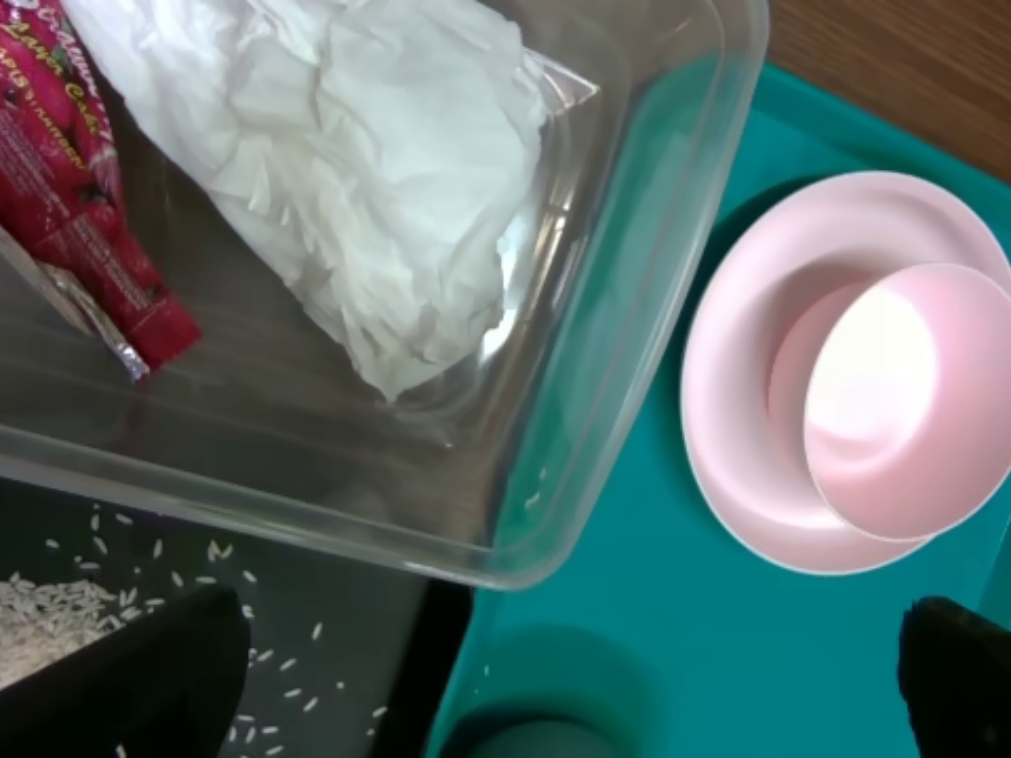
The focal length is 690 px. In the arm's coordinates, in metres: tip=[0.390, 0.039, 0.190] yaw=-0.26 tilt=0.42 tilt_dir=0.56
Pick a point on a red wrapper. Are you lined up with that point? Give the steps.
Red wrapper: pixel (60, 190)
Spot straight below the gripper: (438, 393)
Gap right in the image: about -0.112 m
Gap up in the image: about 0.072 m
Image right, in the arm's axes = (cos(yaw), sin(yaw)) = (cos(-0.26), sin(-0.26)) = (0.966, -0.257)
Image up, in the arm's axes = (-sin(yaw), cos(yaw)) = (0.257, 0.966)
Move = gap right * image right + gap up * image up = -0.112 * (0.966, -0.257) + 0.072 * (0.257, 0.966) = (-0.090, 0.098) m
Goal = tip + move = (0.390, 0.039) + (-0.090, 0.098) = (0.300, 0.137) m
Distance to move = sqrt((-0.090)^2 + 0.098^2) = 0.133 m
Lined up (within 0.02 m)? 0.133 >= 0.02, so no
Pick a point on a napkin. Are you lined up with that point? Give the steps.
Napkin: pixel (354, 169)
Spot straight below the gripper: (438, 393)
Gap right in the image: about -0.028 m
Gap up in the image: about 0.081 m
Image right, in the arm's axes = (cos(yaw), sin(yaw)) = (cos(-0.26), sin(-0.26)) = (0.966, -0.257)
Image up, in the arm's axes = (-sin(yaw), cos(yaw)) = (0.257, 0.966)
Move = gap right * image right + gap up * image up = -0.028 * (0.966, -0.257) + 0.081 * (0.257, 0.966) = (-0.006, 0.085) m
Goal = tip + move = (0.390, 0.039) + (-0.006, 0.085) = (0.384, 0.124) m
Distance to move = sqrt((-0.006)^2 + 0.085^2) = 0.085 m
Lined up (within 0.02 m)? 0.085 >= 0.02, so no
